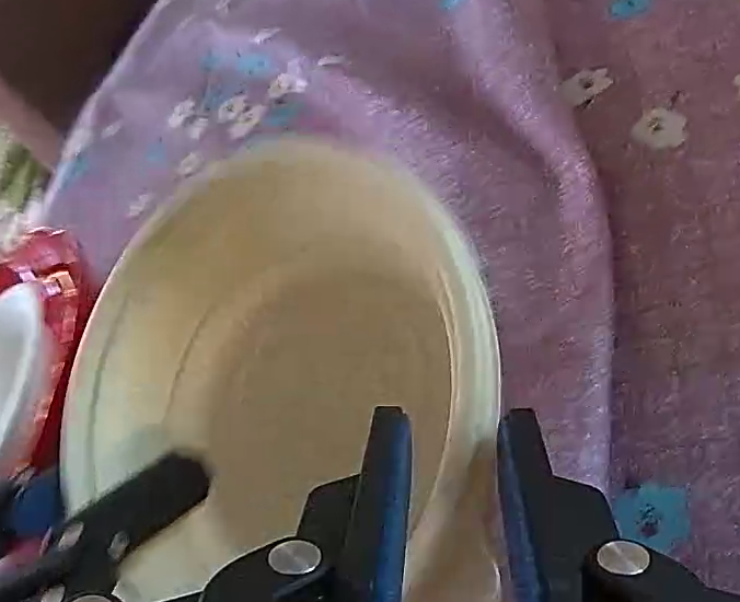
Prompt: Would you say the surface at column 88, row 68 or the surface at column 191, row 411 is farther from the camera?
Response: The surface at column 88, row 68.

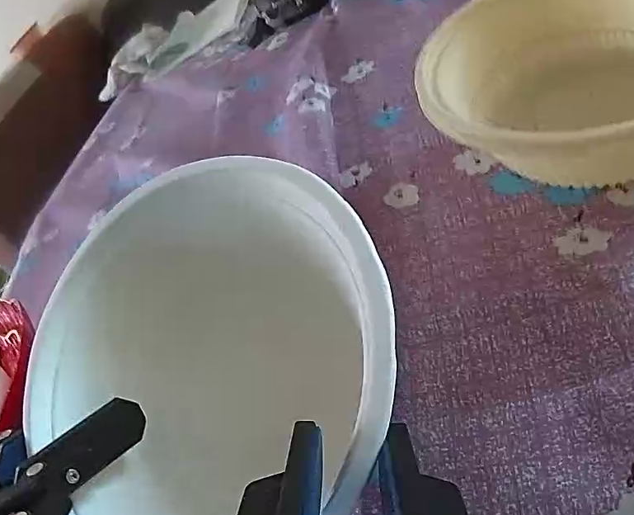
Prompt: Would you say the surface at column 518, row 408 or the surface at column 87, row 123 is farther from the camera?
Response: The surface at column 87, row 123.

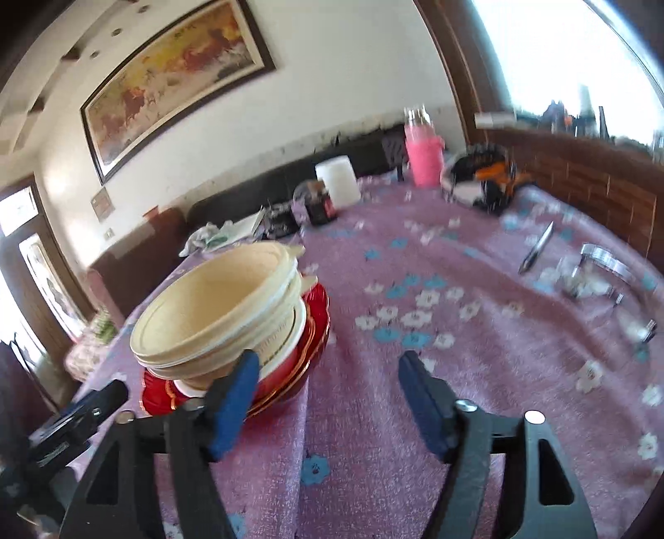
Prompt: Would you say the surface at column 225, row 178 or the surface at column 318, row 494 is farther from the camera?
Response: The surface at column 225, row 178.

